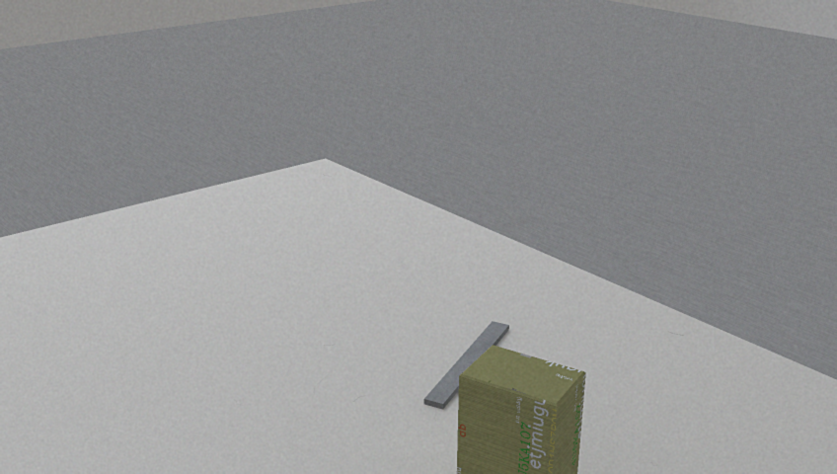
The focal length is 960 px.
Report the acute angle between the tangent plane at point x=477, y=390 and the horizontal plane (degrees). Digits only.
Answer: 90
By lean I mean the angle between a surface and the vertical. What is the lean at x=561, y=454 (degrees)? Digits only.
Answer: 0
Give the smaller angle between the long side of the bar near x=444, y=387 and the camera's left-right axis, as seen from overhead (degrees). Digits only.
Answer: 64
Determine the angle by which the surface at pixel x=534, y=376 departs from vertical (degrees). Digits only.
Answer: 90
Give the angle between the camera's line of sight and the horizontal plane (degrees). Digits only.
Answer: 23
